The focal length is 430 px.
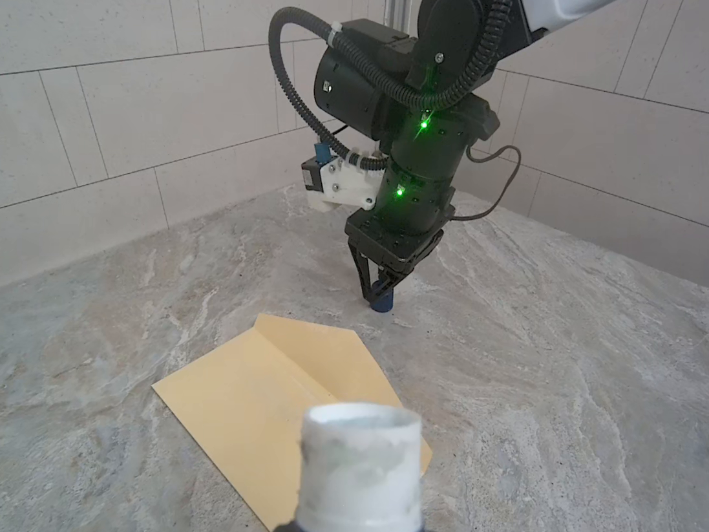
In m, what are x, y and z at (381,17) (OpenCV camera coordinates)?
(0.045, -0.402, 0.789)

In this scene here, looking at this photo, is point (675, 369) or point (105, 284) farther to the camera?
point (105, 284)

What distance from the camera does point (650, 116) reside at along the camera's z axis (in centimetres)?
59.8

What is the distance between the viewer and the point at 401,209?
0.376 m

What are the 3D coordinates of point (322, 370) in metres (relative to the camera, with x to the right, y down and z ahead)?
(-0.031, 0.092, 0.395)

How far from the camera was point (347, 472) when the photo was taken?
7.5 centimetres

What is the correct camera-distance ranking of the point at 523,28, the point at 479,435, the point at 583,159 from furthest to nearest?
the point at 583,159, the point at 479,435, the point at 523,28

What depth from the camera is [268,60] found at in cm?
66.7

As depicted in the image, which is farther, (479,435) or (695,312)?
(695,312)

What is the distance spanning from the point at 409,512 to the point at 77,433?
36.4cm

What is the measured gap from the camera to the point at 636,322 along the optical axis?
0.490 meters

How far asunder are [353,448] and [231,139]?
2.147ft

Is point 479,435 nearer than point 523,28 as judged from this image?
No

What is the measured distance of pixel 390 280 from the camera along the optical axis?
0.427 metres

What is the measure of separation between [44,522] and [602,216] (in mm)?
747

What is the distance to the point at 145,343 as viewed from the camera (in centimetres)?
42.6

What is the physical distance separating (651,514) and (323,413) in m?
0.353

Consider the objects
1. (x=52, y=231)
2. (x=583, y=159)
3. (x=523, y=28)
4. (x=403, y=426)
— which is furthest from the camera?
(x=583, y=159)

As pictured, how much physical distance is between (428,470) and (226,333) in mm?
238

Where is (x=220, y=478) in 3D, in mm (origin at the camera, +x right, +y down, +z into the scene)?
(-102, 151, 317)

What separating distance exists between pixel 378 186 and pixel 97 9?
1.232 ft

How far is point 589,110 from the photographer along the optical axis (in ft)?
2.119

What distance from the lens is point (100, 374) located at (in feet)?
1.287
